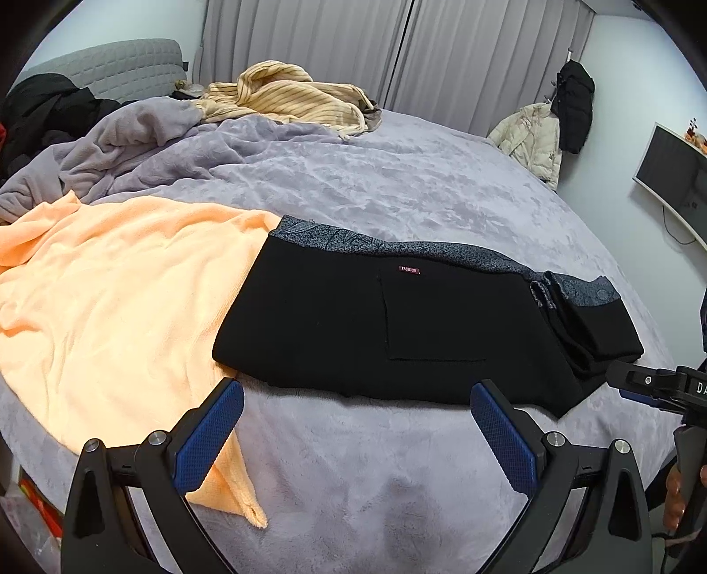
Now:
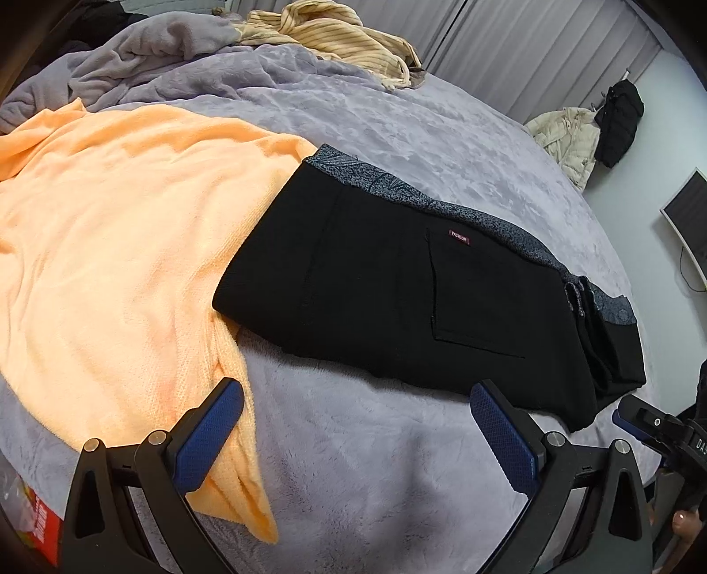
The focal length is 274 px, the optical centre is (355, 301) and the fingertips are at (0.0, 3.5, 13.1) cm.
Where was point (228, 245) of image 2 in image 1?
[219, 312]
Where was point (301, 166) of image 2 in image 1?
[267, 239]
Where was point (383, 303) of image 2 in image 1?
[342, 338]
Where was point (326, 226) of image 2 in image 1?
[291, 285]
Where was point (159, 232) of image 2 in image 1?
[166, 308]
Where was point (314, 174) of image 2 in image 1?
[278, 244]
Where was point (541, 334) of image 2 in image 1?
[504, 335]
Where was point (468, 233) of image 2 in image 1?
[418, 263]
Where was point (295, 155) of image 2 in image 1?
[264, 227]
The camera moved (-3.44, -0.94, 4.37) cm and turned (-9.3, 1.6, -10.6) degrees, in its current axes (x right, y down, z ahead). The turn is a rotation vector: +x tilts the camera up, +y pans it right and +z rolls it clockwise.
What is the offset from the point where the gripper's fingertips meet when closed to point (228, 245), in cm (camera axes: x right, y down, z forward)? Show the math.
In image 1: (219, 312)
Lens distortion: too large to triangulate
Estimated depth ≈ 15.7 cm
Right of the camera ≈ -8.0 cm
Down from the camera ≈ -3.6 cm
From the fingertips = (right, down, depth) - fingertips = (-8.0, -3.6, 15.7) - (0.0, 3.5, 13.1) = (-8.0, -7.1, 2.6) cm
Between the fingers? no
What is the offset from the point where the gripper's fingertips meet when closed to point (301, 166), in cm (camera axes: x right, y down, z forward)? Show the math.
In image 1: (267, 239)
Lens distortion: significant, but it mostly cancels in the depth
With the camera's turn undone = (267, 239) rotated by (9.3, -1.6, 10.6) degrees = (271, 172)
Shift in x = 271 - 301 = -30 px
Pixels from centre = 271 - 355 = -84 px
Depth = (focal length * move right - pixels from centre * move ahead) / shift = (274 * (-3.44) - (-84) * 4.37) / (-30) = (-942.56 - (-367.08)) / (-30) = -575.48 / (-30) = 19.2 cm
Right of the camera ≈ -4.2 cm
Down from the camera ≈ -10.6 cm
From the fingertips = (right, down, depth) - fingertips = (-4.2, -10.6, 19.2) - (0.0, 3.5, 13.1) = (-4.2, -14.1, 6.1) cm
Between the fingers? no
